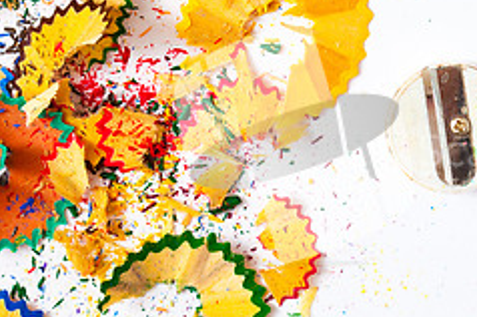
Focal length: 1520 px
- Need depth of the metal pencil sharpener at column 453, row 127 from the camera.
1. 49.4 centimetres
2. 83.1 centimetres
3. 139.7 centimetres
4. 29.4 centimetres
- 4
